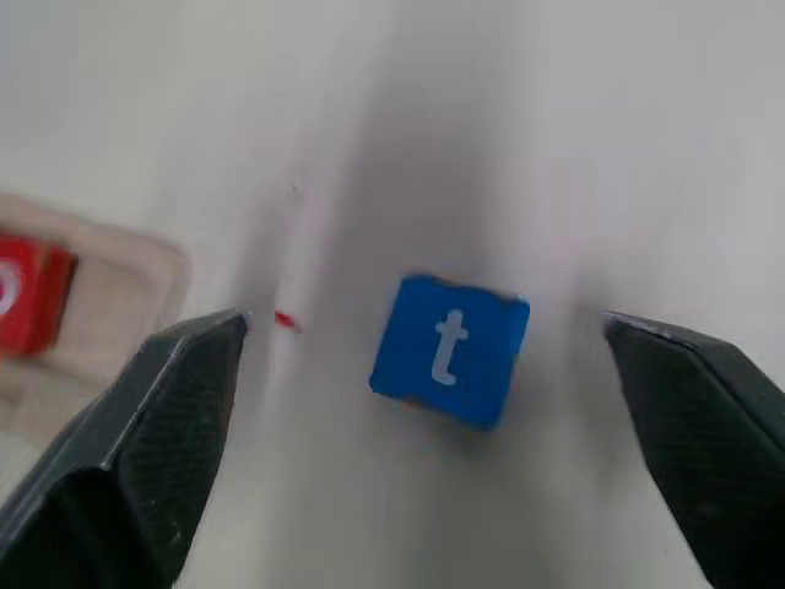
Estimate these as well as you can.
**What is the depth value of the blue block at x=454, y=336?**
0.11 metres

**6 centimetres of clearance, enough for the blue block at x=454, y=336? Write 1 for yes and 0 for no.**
1

